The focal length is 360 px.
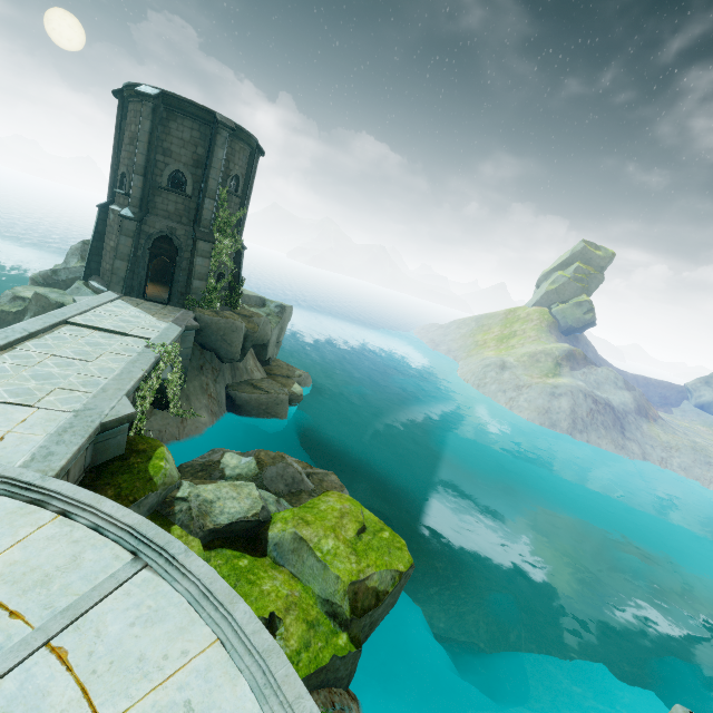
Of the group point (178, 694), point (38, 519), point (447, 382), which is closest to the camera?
point (178, 694)

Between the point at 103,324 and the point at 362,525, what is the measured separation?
39.1 ft

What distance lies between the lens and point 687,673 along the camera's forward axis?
16922mm

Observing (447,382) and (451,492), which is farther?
(447,382)

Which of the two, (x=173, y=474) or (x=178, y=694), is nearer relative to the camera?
(x=178, y=694)

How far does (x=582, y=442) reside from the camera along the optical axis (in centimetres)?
3594

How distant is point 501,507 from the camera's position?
29.4m

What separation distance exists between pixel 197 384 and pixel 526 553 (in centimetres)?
2677

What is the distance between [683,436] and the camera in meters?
41.2

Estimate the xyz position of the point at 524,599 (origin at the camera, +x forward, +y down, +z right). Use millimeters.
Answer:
(22266, 15203, 10472)

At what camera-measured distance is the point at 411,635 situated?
39.7ft

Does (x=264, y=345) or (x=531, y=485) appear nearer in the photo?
(x=264, y=345)

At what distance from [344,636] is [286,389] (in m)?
16.6

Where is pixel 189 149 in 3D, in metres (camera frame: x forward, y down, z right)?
(17.61, -10.21, -8.23)

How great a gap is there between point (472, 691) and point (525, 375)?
37.2m

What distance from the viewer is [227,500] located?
9.73 metres

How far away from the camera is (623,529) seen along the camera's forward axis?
28.6m

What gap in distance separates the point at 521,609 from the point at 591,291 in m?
60.4

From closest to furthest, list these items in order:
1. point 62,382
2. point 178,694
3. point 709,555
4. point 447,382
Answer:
point 178,694, point 62,382, point 709,555, point 447,382

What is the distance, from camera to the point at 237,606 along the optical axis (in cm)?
479

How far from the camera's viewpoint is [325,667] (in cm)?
741

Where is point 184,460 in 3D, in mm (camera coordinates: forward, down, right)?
(15977, 4668, -7714)

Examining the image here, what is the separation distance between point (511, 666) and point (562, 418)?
2913 centimetres
